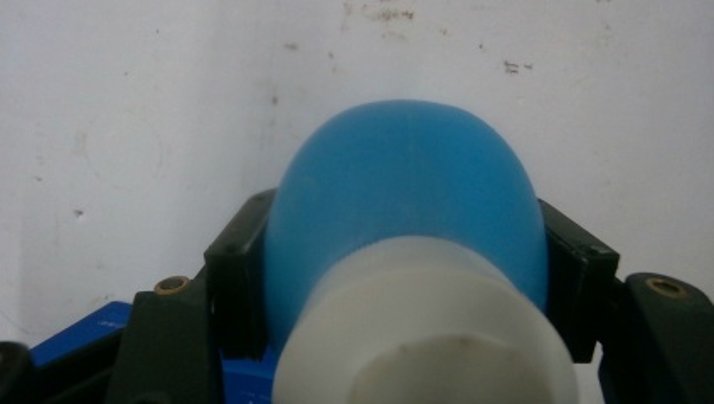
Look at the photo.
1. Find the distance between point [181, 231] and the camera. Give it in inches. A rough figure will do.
Approx. 9 inches
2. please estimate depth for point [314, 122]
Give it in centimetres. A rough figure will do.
Approx. 21 centimetres
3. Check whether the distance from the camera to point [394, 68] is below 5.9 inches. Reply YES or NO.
NO
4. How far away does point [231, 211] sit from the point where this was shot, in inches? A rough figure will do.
Approx. 9 inches
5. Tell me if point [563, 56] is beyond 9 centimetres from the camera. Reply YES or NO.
YES
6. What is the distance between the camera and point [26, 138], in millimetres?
Approx. 225 millimetres
